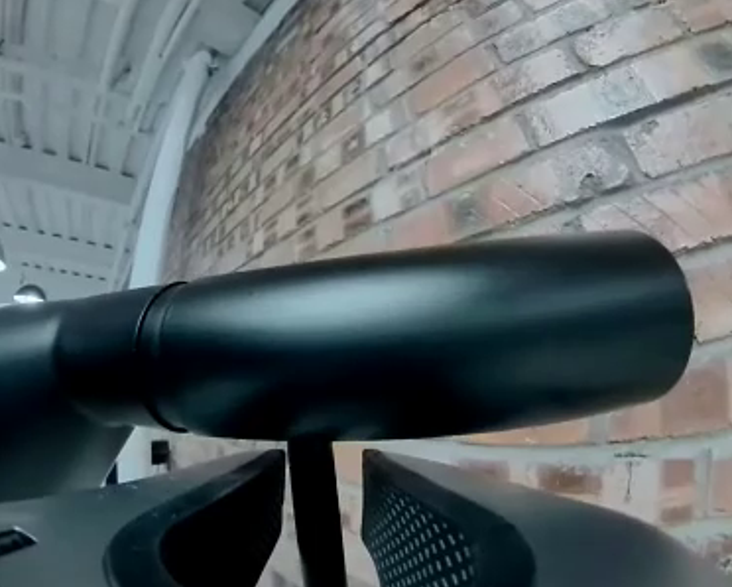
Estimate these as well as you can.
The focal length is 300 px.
* **the spot at pixel [351, 91] depth from viewpoint:** 47.3 cm
* **the spot at pixel [487, 87] depth from viewpoint:** 30.2 cm
* **the spot at pixel [79, 184] depth from viewpoint:** 190.8 cm
* **the spot at pixel [575, 483] depth from viewpoint:** 18.8 cm
* **the spot at pixel [237, 255] depth from viewpoint:** 66.4 cm
* **the spot at pixel [229, 32] depth from viewpoint:** 109.4 cm
* **the spot at pixel [79, 184]–the spot at pixel [229, 32] distance:** 213.2 cm
